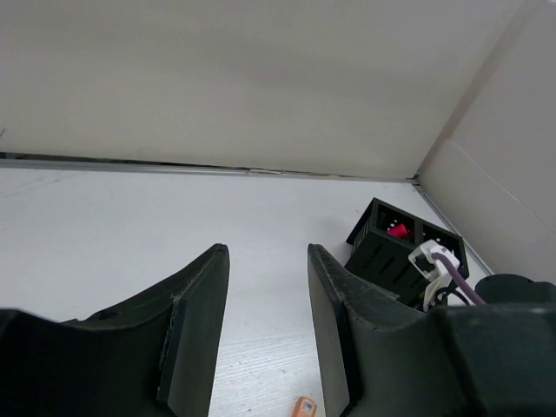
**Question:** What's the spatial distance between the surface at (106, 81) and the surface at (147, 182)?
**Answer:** about 19.6 cm

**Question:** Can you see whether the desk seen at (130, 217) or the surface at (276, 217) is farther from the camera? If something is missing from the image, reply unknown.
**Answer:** the surface at (276, 217)

